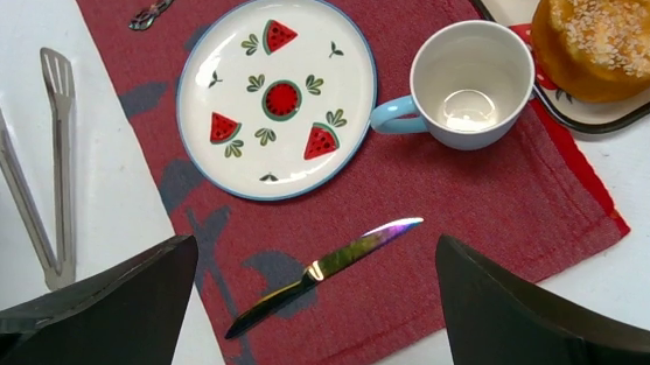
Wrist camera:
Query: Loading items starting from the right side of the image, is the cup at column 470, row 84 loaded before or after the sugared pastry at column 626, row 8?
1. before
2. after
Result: 2. after
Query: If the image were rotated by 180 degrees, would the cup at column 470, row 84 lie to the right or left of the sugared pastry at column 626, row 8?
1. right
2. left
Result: 1. right
